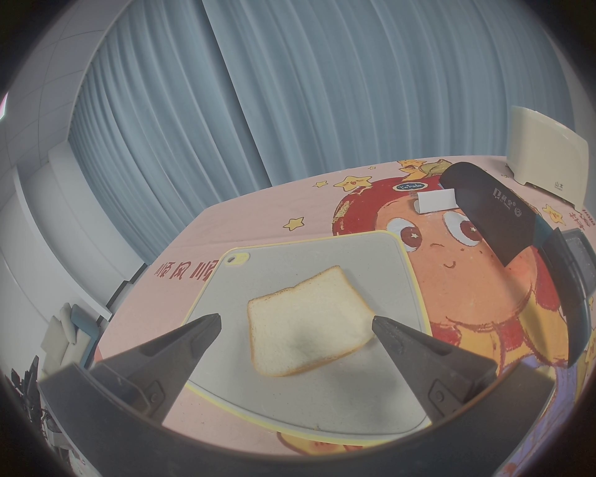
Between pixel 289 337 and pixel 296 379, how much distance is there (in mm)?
35

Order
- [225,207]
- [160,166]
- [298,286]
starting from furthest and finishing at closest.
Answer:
[160,166] → [225,207] → [298,286]

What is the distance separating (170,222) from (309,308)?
182.8cm

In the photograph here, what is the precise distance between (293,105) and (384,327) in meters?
0.946

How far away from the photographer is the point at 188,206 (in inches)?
48.01

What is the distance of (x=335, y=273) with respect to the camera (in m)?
0.158

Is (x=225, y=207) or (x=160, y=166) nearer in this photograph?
(x=225, y=207)

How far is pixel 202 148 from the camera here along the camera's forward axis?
88.3cm

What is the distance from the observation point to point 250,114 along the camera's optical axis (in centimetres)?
69.8

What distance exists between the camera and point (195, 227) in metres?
0.442

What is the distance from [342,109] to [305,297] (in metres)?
0.876

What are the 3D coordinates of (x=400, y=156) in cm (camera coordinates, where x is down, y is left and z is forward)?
(-44.0, -55.4, 72.8)

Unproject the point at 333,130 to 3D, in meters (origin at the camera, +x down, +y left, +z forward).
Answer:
(-0.543, -0.182, 0.716)

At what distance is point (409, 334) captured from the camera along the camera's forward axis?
63 millimetres

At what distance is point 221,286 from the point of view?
0.199 m

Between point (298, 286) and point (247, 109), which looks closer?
point (298, 286)

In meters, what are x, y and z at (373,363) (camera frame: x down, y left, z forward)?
(0.087, -0.052, 0.088)

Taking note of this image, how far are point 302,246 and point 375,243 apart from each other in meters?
0.092

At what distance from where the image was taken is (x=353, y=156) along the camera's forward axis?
2.619ft

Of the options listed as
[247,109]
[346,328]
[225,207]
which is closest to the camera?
[346,328]

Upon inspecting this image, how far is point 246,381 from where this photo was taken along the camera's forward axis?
101mm

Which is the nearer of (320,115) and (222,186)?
(320,115)

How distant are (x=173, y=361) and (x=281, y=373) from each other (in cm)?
8.4
